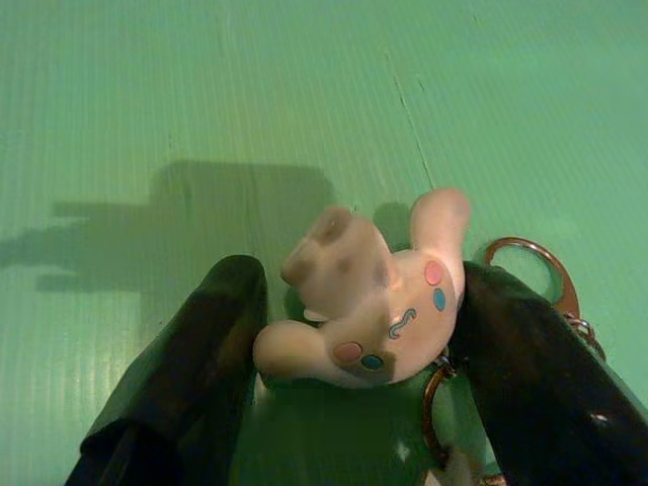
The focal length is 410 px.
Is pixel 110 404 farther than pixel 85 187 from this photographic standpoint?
No

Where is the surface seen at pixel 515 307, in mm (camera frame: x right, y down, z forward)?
(34, 11, 76)

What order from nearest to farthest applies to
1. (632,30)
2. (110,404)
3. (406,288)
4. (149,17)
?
(110,404) < (406,288) < (149,17) < (632,30)

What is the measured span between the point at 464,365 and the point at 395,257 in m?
0.028

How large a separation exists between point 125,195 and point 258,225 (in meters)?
0.035

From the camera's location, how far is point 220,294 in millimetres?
85

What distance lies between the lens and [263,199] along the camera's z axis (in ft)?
0.361

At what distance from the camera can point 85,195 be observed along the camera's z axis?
0.104 metres

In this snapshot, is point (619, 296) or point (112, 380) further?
point (619, 296)

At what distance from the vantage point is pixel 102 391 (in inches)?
3.44

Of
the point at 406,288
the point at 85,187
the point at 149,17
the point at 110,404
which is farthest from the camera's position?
the point at 149,17

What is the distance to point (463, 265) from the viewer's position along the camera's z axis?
102 mm

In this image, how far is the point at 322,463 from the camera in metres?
0.087

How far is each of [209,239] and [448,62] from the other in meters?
0.100

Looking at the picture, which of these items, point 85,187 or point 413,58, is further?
point 413,58

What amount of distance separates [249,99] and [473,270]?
0.261 feet

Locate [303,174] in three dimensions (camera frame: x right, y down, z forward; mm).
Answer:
(-7, -19, 115)

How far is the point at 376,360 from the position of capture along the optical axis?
78mm

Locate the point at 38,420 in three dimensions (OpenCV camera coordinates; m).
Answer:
(-0.059, 0.036, 0.084)

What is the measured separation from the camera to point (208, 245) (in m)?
0.103

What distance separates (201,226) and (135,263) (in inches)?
0.71

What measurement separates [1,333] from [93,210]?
0.109 feet

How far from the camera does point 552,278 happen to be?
0.370 feet
